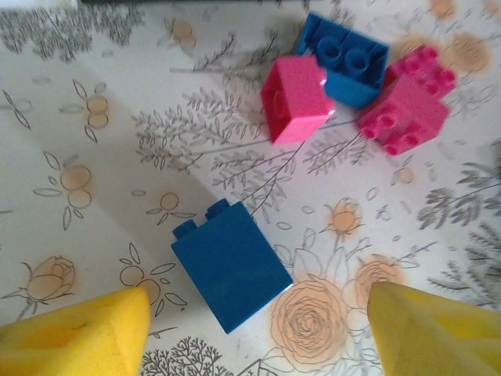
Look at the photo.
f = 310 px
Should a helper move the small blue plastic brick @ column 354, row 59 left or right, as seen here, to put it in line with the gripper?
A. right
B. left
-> B. left
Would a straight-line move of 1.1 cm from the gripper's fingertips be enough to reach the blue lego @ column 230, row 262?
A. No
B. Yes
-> A. No
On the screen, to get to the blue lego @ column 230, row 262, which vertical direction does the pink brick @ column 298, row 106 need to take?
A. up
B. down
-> B. down
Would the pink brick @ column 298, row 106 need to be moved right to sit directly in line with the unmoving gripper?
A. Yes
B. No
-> B. No
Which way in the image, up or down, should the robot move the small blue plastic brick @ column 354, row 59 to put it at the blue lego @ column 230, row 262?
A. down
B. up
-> A. down
